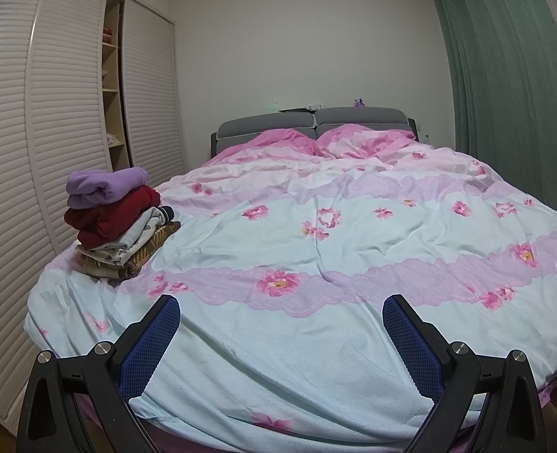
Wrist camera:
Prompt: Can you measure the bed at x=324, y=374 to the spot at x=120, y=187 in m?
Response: Somewhere around 0.51 meters.

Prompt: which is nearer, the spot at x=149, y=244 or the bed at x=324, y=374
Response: Pretty sure it's the bed at x=324, y=374.

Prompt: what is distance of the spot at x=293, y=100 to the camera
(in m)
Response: Looks like 2.19 meters.

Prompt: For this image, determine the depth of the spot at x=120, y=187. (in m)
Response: Approximately 0.45 meters.

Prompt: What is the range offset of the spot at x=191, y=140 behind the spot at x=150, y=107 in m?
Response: Around 0.67 meters, I think.

